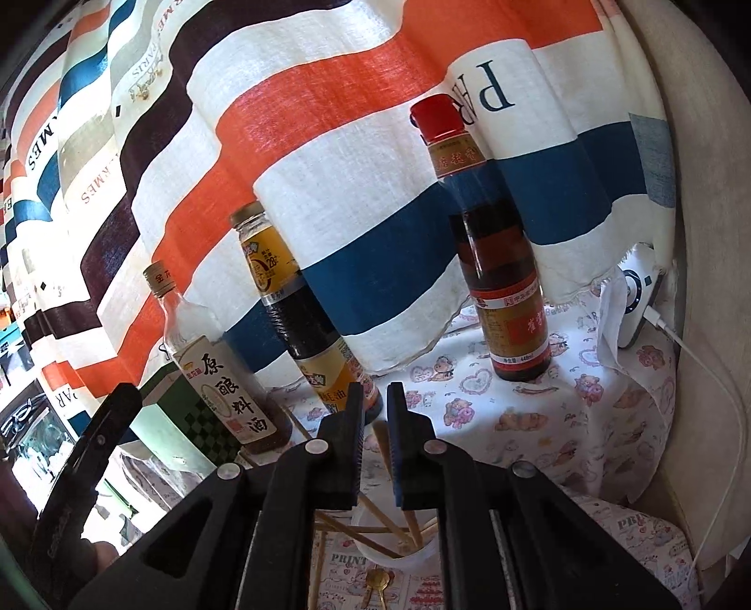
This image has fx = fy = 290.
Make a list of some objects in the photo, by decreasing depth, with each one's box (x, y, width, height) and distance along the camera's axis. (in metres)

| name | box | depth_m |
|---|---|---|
| clear cooking wine bottle | [144, 261, 148, 193] | 0.253 |
| red-capped glass bottle | [411, 94, 140, 287] | 0.207 |

